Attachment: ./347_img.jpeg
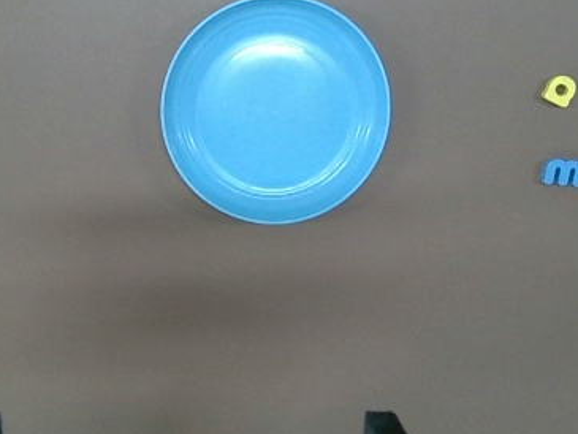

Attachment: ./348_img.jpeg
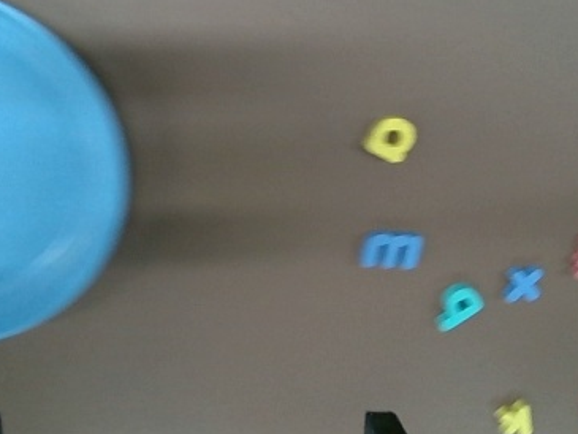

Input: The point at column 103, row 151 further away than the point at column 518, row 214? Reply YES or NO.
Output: NO
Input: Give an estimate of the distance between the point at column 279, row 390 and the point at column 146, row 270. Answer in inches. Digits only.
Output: 5.2
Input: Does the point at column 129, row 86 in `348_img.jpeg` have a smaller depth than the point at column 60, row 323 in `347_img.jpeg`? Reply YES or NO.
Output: YES
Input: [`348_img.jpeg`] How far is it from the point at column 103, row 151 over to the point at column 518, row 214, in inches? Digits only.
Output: 10.7
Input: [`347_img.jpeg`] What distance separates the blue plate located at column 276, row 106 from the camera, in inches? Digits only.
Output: 21.2
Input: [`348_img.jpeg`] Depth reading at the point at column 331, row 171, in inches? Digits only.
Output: 14.7
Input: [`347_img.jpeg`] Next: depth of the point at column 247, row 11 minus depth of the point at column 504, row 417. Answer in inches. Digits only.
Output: -5.3
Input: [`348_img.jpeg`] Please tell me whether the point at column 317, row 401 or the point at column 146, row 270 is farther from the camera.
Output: point at column 317, row 401
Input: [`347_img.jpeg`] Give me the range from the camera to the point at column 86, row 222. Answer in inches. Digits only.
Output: 21.8
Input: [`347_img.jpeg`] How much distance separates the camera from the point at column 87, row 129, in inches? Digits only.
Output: 21.0
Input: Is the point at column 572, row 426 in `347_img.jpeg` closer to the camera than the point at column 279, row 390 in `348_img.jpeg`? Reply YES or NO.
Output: NO
